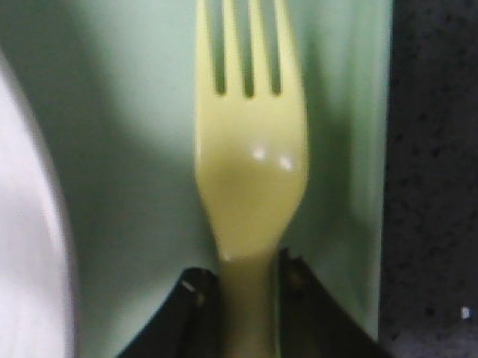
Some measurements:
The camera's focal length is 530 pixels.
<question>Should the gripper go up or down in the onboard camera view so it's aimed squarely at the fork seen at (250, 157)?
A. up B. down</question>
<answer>A.</answer>
